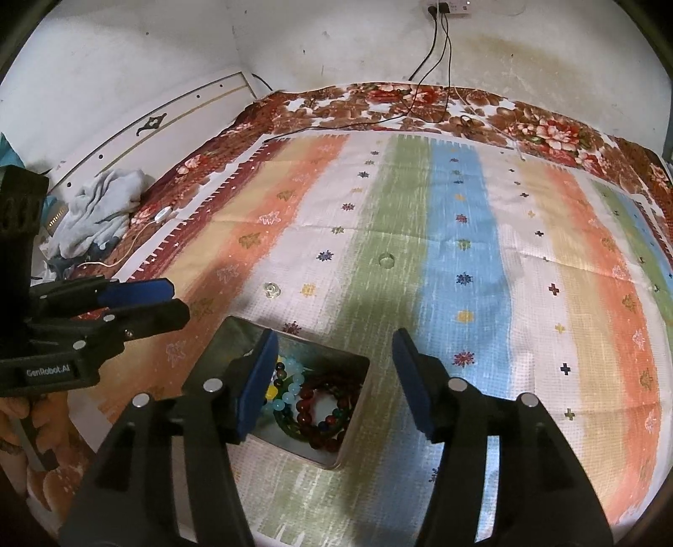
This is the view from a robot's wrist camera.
What's the range from the camera to the spot at pixel (x=304, y=440) in cm?
20.1 cm from the camera.
Estimate the extra distance from the camera to the spot at pixel (x=265, y=237) compared with the spot at pixel (x=182, y=412). Answer in cm.
The spot at pixel (x=265, y=237) is 34.2 cm farther back.
whats closer to the camera the spot at pixel (x=382, y=484) or the spot at pixel (x=465, y=168)
Going with the spot at pixel (x=382, y=484).
distance from camera to the spot at pixel (x=337, y=158) in cm?
That's 56.2 cm.
depth from camera for the spot at pixel (x=467, y=189)
Answer in cm.
I'd estimate 42.7 cm.
